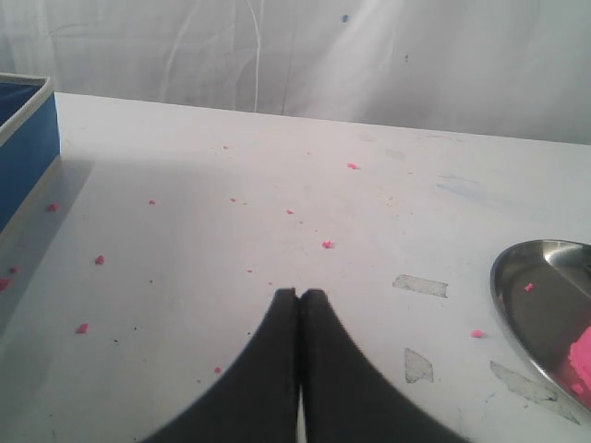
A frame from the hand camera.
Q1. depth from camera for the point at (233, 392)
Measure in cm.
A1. It's 7.1 cm away.

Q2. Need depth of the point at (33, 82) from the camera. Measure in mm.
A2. It's roughly 448 mm from the lens.

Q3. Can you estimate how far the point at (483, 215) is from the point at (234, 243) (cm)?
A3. Best guess: 30.4 cm.

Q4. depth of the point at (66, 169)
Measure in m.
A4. Close to 0.501 m.

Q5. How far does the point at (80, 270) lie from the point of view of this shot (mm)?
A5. 372 mm, roughly.

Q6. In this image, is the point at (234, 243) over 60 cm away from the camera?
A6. No.

